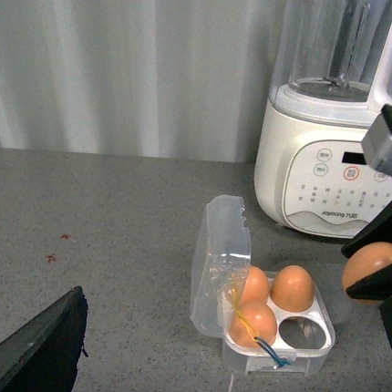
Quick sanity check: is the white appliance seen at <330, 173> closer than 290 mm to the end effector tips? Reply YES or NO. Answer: NO
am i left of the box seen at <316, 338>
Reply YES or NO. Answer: YES
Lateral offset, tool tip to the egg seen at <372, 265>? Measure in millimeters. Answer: Right 112 mm
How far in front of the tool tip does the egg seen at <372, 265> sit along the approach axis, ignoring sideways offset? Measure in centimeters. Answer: ~13.1 cm
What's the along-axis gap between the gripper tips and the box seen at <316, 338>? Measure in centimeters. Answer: ~15.0 cm
